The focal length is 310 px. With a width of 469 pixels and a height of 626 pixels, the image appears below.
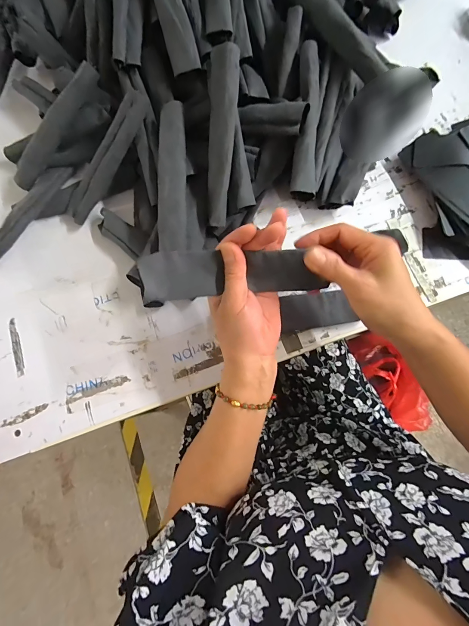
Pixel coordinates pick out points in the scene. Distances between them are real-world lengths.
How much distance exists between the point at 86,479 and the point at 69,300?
966mm

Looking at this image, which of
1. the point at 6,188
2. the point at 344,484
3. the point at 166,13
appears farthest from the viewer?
the point at 6,188

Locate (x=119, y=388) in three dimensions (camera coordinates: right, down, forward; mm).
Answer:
(-147, 97, 392)

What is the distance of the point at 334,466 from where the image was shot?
30.4cm

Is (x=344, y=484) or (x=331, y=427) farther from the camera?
(x=331, y=427)

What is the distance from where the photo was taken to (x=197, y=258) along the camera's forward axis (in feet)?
0.976

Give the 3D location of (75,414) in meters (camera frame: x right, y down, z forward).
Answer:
(-0.201, 0.128, 0.388)

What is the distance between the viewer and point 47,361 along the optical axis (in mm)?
405

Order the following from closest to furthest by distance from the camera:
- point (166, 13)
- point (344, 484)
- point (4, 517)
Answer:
point (344, 484)
point (166, 13)
point (4, 517)

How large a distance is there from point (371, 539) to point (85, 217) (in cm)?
49.1

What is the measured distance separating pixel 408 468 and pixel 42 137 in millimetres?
583

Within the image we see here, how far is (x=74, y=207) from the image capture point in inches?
17.06

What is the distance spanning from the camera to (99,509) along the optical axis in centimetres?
107.7

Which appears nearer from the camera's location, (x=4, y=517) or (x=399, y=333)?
(x=399, y=333)

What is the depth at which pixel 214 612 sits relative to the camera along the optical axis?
0.203 m

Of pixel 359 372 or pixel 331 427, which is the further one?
pixel 359 372

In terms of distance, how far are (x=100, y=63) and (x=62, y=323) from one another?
0.363 meters

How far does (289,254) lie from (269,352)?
3.99 inches

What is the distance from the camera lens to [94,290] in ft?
1.400

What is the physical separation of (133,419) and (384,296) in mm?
1064

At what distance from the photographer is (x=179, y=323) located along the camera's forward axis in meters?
0.406

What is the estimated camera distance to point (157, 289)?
11.14 inches

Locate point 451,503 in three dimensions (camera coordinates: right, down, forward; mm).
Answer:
(173, 152, 245)
